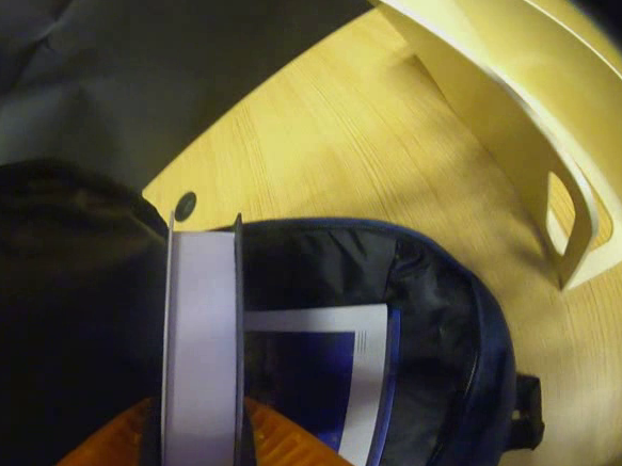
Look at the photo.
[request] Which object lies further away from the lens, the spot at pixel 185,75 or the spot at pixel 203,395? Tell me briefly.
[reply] The spot at pixel 185,75 is further away.
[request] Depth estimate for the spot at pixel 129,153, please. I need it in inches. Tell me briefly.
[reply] That's 19.8 inches.
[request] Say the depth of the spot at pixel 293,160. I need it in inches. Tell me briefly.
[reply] I'd say 15.5 inches.
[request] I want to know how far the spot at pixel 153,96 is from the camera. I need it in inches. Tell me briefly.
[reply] The camera is 16.3 inches from the spot at pixel 153,96.
